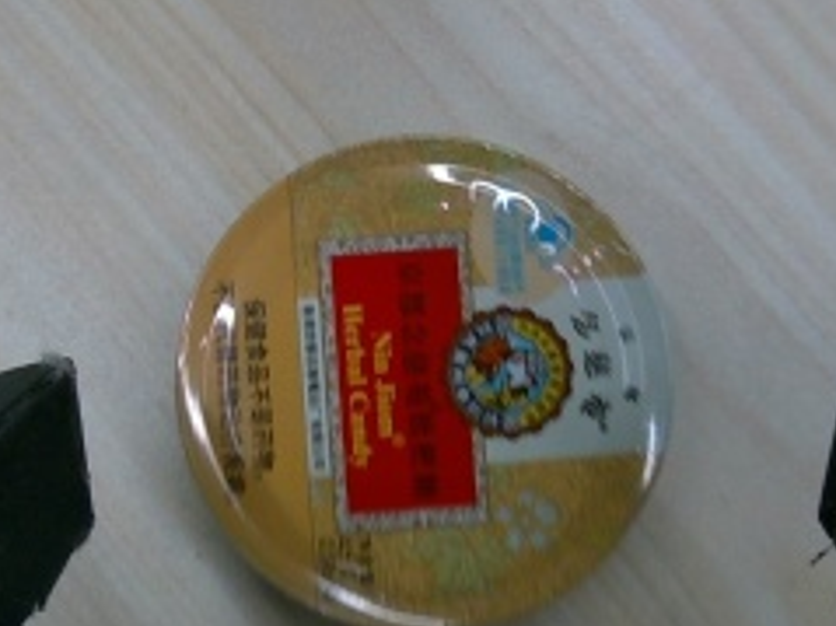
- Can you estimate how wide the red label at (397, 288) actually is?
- Around 1.5 centimetres
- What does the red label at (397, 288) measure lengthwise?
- Around 3.6 centimetres
